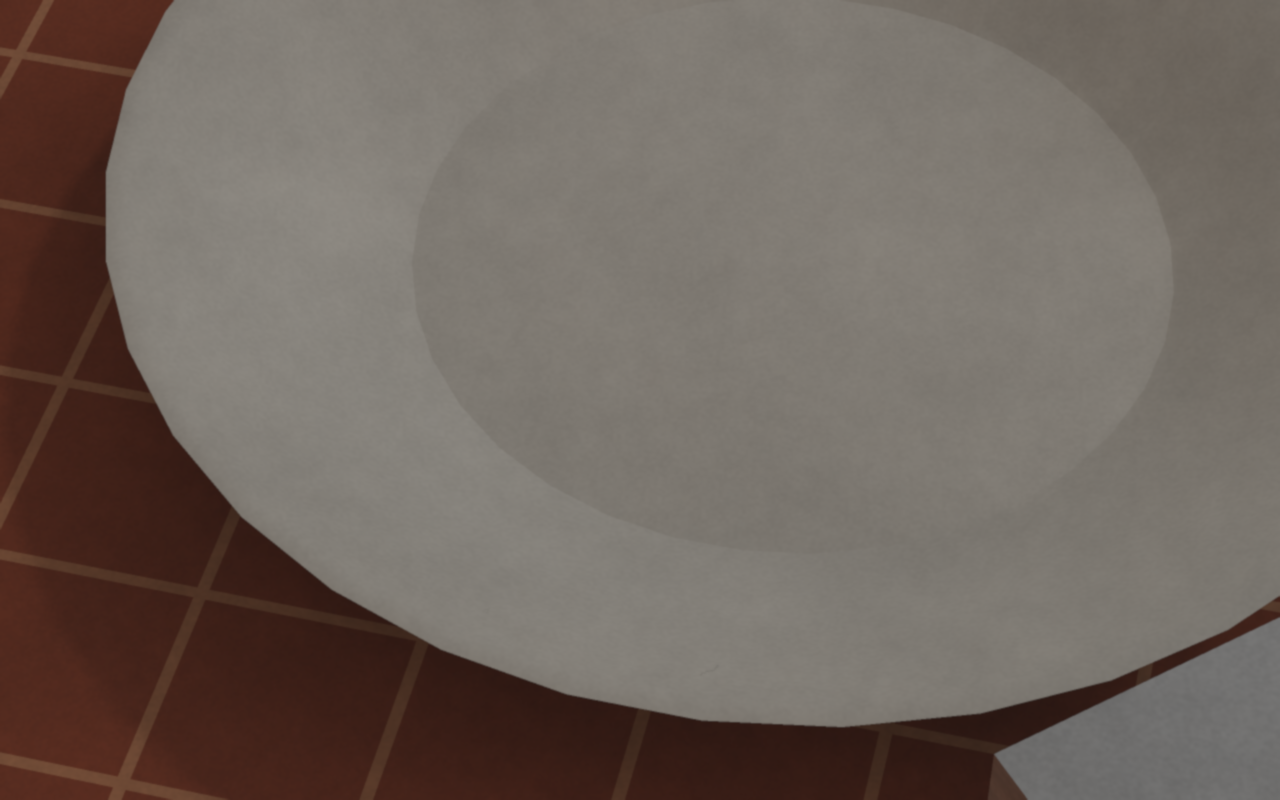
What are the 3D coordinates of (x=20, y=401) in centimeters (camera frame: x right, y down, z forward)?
(-9.1, 0.0, 45.3)

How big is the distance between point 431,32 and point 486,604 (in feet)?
0.398

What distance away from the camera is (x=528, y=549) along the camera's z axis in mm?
422

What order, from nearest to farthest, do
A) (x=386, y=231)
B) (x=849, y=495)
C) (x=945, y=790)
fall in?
(x=945, y=790) < (x=849, y=495) < (x=386, y=231)

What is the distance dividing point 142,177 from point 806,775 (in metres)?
0.131

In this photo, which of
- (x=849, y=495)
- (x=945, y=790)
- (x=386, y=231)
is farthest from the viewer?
(x=386, y=231)

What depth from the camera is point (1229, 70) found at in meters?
0.479

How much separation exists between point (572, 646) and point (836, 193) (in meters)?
0.106

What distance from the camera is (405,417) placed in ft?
1.445

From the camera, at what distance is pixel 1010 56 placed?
493mm

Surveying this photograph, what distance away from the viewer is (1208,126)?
47.6 cm

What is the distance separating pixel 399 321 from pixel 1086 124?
0.371 feet

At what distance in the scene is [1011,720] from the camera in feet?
1.362

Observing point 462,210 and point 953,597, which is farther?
point 462,210

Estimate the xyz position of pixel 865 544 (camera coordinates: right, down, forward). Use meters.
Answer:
(0.031, 0.020, 0.430)

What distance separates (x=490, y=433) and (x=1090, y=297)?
0.092 meters

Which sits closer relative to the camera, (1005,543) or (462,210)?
(1005,543)

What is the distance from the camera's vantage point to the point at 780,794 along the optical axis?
0.408 metres

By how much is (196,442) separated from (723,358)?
0.081 meters

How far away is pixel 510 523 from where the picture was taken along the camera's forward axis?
42.7 centimetres

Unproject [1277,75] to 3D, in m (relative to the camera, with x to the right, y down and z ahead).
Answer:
(0.098, -0.050, 0.475)

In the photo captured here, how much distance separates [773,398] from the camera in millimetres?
447
